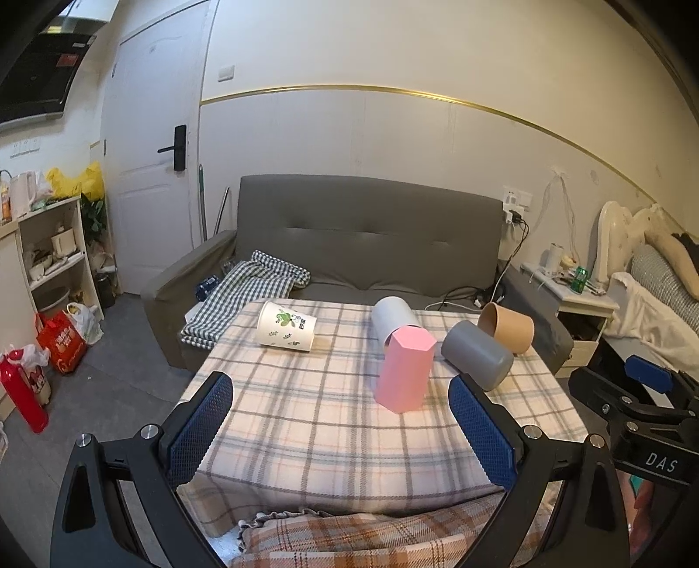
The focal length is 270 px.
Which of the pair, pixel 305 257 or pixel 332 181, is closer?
pixel 332 181

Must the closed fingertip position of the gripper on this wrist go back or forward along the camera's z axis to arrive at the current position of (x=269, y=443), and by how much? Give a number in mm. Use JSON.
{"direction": "forward", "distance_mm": 129}

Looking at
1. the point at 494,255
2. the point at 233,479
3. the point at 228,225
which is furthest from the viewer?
the point at 228,225

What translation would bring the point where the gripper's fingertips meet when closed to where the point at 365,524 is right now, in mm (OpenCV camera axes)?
(22, 157, 39)

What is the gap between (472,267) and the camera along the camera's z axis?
1044 mm

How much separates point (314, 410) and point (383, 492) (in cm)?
13.4

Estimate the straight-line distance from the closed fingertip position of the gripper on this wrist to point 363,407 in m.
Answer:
0.216

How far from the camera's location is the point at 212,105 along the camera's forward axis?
3.161 ft

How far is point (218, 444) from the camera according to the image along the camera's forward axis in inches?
9.68

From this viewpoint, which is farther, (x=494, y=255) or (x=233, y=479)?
(x=494, y=255)

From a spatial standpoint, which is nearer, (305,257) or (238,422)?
(238,422)

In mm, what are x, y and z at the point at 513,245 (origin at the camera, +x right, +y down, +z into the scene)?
(857, -266, 1107)

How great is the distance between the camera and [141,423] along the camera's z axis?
2.388ft

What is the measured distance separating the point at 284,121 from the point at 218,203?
1.705 feet

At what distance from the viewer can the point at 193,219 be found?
49.50 inches

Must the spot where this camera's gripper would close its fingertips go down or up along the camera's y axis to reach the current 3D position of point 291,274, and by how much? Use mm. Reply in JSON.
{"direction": "up", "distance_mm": 137}

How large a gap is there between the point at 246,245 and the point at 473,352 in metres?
1.040

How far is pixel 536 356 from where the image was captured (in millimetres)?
416

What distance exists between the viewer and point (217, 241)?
1.072 meters

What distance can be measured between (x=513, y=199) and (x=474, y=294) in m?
0.510

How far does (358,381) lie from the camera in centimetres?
36.3

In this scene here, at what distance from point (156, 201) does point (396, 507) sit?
67.08 inches

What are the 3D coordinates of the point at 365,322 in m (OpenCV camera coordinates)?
(0.047, 0.043, 0.501)

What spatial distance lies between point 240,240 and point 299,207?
30.6 centimetres

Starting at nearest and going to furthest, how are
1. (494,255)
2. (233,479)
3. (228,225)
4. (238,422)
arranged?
(233,479) → (238,422) → (494,255) → (228,225)

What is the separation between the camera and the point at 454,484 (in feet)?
0.705

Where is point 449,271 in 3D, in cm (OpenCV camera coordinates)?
(45.9, -12.1, 106.2)
